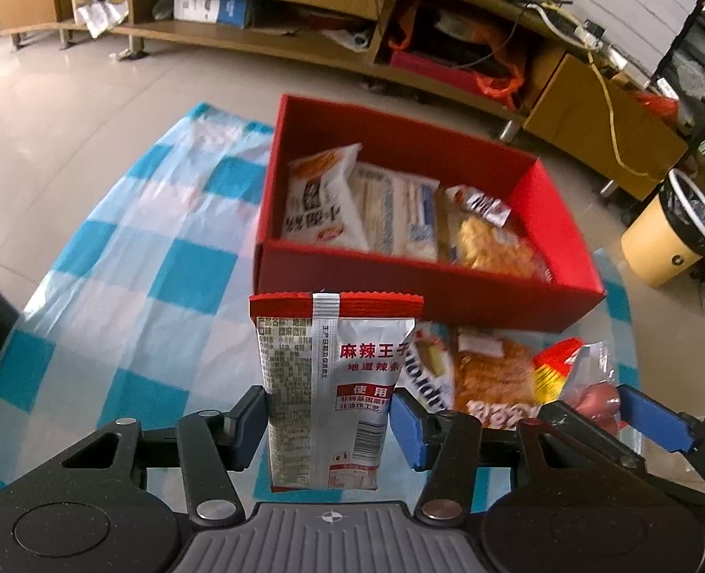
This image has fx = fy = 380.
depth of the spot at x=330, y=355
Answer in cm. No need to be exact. 14
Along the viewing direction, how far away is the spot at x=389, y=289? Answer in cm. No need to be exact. 25
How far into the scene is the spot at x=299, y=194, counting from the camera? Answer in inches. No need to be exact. 12
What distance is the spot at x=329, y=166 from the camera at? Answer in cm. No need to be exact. 31
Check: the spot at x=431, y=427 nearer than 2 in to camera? no
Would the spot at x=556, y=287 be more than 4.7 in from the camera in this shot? yes
